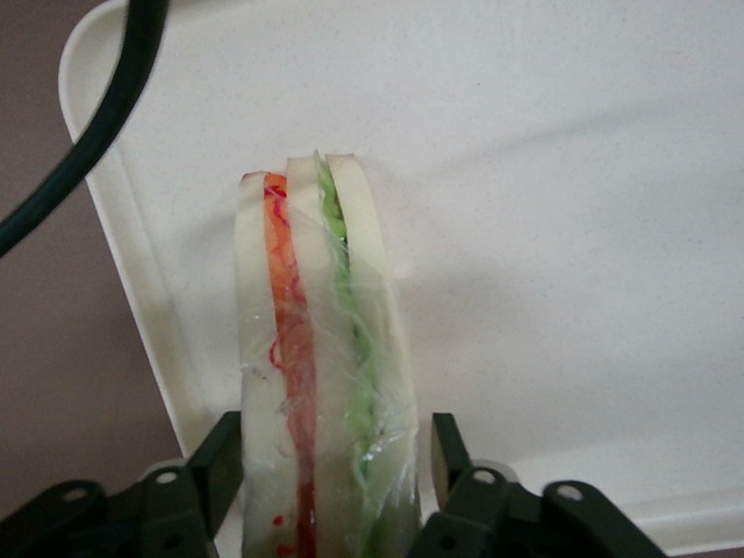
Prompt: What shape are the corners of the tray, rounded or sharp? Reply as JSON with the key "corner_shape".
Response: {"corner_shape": "rounded"}

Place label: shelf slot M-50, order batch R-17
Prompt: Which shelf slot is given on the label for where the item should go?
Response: The label gives shelf slot M-50.

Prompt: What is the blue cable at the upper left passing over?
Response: The cable is black or very dark rather than blue, and it passes over the edge of the tray.

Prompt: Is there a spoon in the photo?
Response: No, there is no spoon in the photo.

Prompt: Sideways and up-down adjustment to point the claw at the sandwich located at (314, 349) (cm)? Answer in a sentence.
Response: I'd say 0.6 cm to the left and 3.9 cm up.

